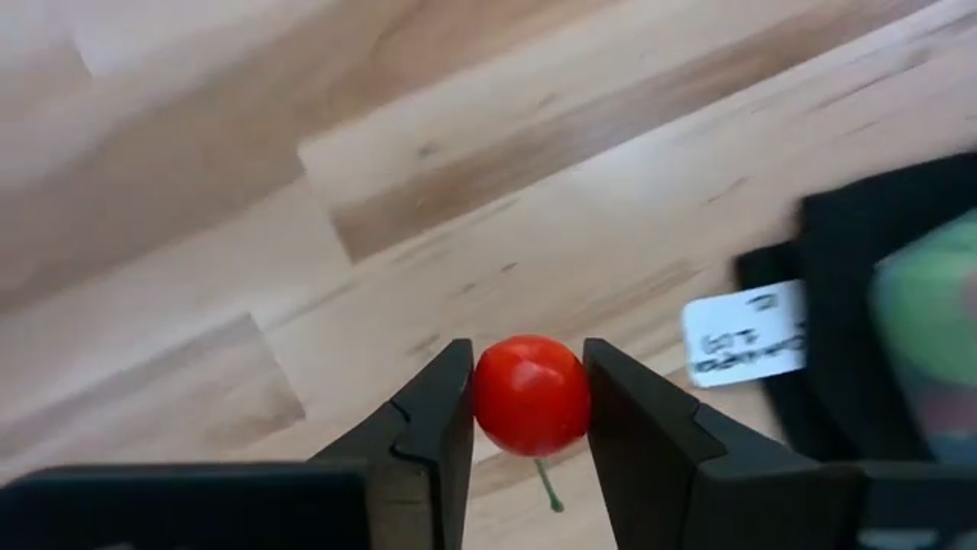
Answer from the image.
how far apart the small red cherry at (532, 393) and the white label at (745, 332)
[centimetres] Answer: ~13.1 cm.
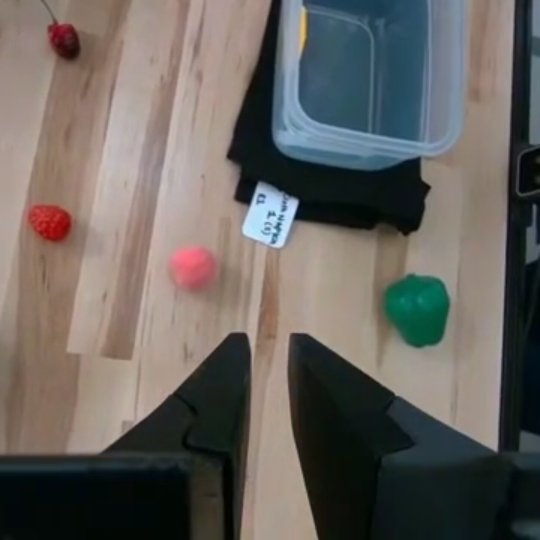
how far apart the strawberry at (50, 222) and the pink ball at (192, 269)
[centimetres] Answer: ~9.8 cm.
